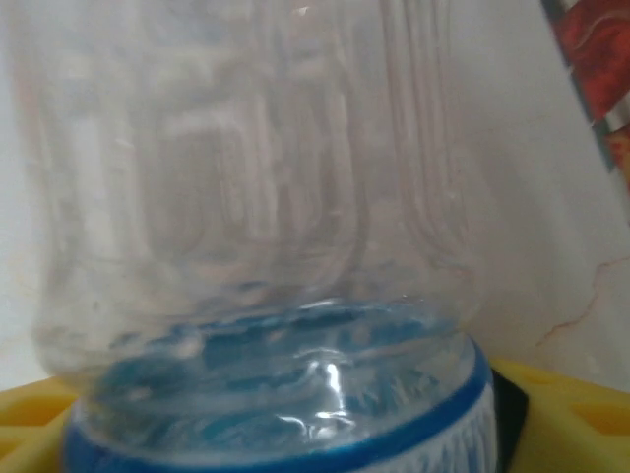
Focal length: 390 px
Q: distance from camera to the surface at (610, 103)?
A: 85 mm
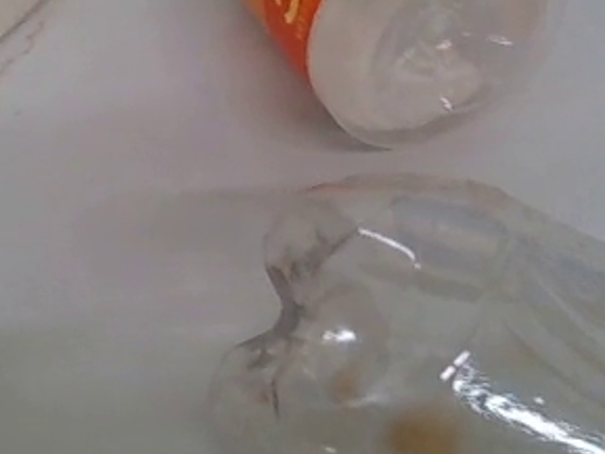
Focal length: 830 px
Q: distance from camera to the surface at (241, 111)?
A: 216 mm
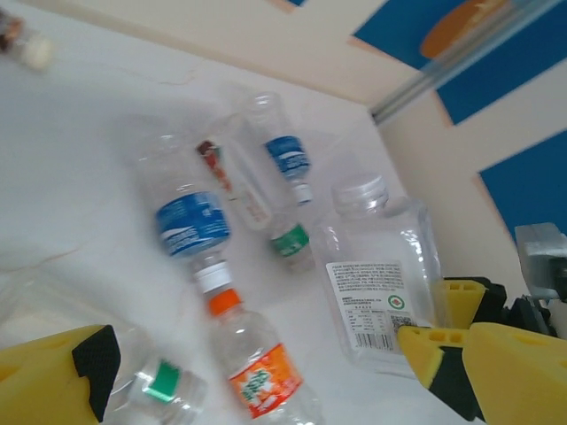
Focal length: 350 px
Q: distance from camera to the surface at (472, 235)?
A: 720 mm
